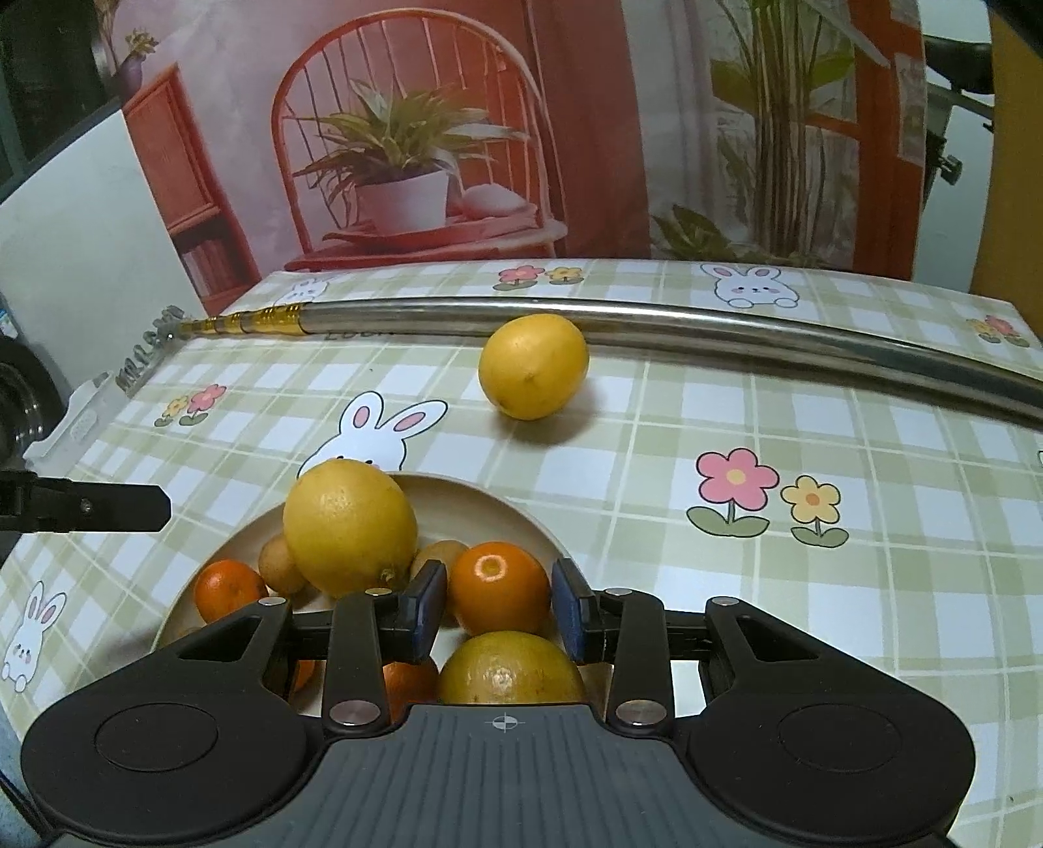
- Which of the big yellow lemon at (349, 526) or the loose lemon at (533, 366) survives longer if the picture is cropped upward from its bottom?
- The loose lemon.
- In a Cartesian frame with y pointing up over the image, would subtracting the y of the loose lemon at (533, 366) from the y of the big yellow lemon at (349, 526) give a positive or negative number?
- Negative.
